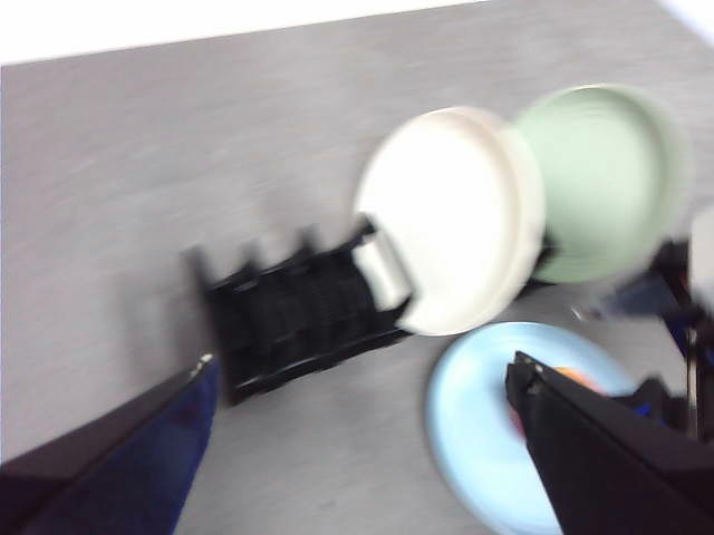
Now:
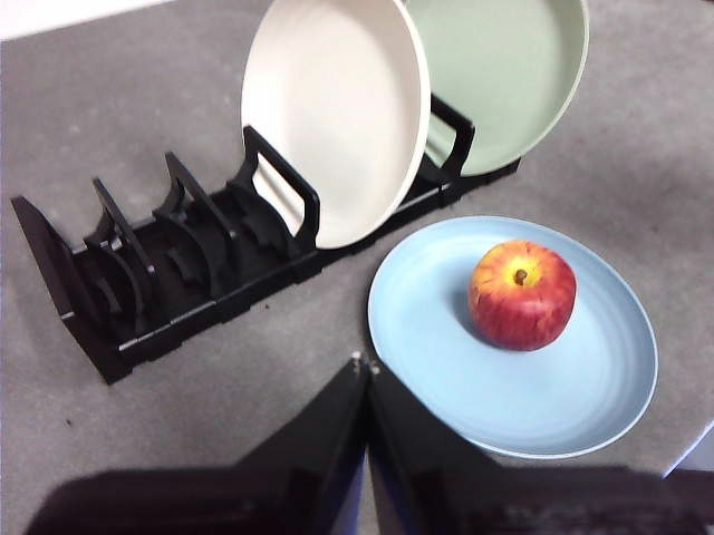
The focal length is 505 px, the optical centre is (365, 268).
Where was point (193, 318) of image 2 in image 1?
[300, 367]
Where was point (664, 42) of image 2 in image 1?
out of view
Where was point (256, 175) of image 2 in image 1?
[365, 245]
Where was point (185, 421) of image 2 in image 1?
[283, 451]
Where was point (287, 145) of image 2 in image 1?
[397, 227]
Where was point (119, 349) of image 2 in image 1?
[243, 385]
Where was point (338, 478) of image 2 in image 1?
on the gripper
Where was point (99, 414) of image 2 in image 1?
[221, 429]
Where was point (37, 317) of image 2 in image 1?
[179, 332]
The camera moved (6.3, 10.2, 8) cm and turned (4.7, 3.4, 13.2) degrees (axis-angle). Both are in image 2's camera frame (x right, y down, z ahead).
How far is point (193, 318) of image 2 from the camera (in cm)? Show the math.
Match in image 1: (300, 367)
Lens distortion: small
Corrected for the turn = (300, 367) rotated by (-4.7, -3.4, -13.2) degrees = (298, 428)
Disparity in y = 428 − 318 = 110 px
Pixels from centre = 428 − 268 = 160 px
Depth = (focal length × move down − pixels from centre × move ahead) ÷ disparity = (505 × 10.2 − 160 × 8) ÷ 110 = (5151 − 1280) ÷ 110 = 3871 ÷ 110 = 35.2 cm
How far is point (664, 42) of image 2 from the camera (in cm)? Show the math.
Match in image 1: out of view, so can't triangulate
Depth ≈ 68.6 cm
